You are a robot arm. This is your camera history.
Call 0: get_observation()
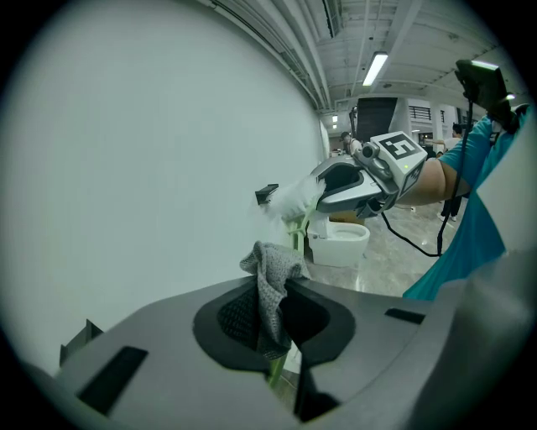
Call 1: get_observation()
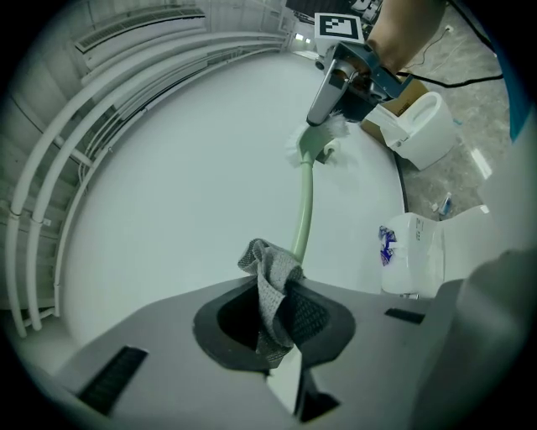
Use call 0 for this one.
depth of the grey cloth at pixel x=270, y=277 The grey cloth at pixel x=270, y=277 sits about 96 millimeters away.
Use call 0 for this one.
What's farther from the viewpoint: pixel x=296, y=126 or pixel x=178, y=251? Looks like pixel x=296, y=126.
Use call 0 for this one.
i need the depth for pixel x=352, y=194 Around 154 millimeters.
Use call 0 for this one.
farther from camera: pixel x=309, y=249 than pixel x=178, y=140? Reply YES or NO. YES
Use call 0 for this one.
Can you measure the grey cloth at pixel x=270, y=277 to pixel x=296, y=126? Around 1973 millimeters.
